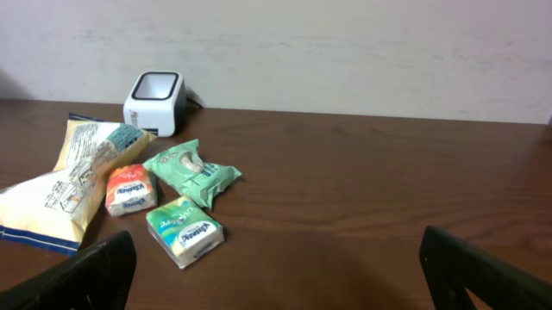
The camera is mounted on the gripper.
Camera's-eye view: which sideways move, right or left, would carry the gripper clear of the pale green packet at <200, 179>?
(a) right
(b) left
a
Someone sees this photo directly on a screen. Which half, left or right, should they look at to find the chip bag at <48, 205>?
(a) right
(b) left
b
